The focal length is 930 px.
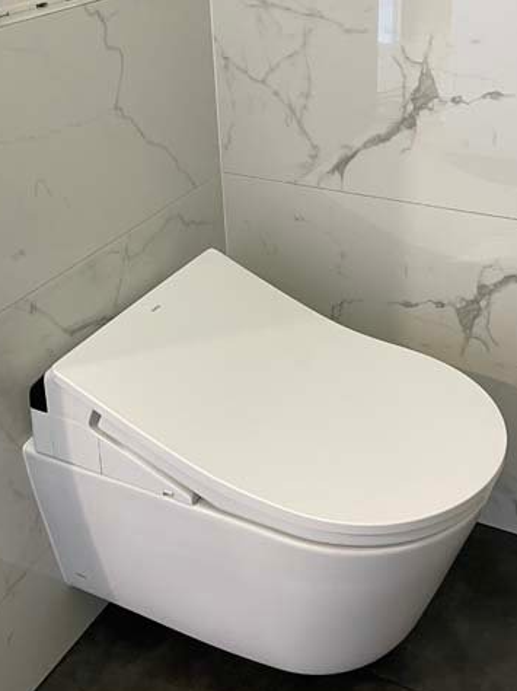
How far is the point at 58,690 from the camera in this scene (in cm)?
141

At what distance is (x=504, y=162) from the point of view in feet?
4.40

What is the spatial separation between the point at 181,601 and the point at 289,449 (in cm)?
30

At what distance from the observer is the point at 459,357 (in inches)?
60.7

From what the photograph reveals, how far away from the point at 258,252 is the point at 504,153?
485mm

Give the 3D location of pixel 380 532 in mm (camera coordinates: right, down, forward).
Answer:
(135, 206, 1037)

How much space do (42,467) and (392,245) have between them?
64 centimetres

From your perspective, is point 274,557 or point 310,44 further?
point 310,44

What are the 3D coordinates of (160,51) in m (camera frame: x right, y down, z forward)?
(-0.15, -0.44, 1.37)

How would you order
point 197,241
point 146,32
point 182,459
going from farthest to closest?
point 197,241, point 146,32, point 182,459

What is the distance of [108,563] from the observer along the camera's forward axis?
133 cm

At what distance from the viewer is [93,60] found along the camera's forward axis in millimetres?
1243

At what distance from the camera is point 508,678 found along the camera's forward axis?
1.39 metres

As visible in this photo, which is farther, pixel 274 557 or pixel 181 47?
pixel 181 47

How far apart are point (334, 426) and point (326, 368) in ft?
0.43

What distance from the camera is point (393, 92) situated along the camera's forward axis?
138 cm

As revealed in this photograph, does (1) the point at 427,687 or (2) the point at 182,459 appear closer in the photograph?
(2) the point at 182,459

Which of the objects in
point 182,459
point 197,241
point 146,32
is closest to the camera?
point 182,459

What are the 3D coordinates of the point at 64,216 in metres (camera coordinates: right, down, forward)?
(-0.26, -0.17, 1.26)

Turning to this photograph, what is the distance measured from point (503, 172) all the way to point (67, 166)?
0.62m

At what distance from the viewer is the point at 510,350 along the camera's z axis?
4.87 feet

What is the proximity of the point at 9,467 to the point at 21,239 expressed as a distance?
12.1 inches

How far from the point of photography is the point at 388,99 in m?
1.39
